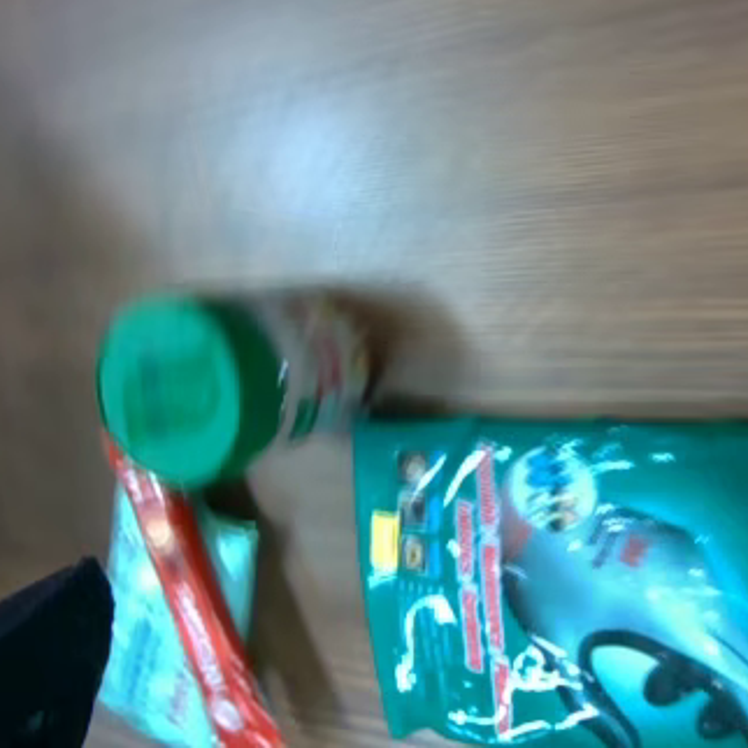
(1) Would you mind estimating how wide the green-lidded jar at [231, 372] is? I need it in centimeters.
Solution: 6.1 centimeters.
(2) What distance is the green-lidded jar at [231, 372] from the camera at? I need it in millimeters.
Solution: 241 millimeters.
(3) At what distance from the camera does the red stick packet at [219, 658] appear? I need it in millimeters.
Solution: 323 millimeters.
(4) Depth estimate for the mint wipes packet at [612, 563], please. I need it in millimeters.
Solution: 269 millimeters.
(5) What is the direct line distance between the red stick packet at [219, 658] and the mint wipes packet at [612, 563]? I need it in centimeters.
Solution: 17.8 centimeters.
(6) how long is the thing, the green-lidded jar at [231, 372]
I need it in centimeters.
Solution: 9.7 centimeters.
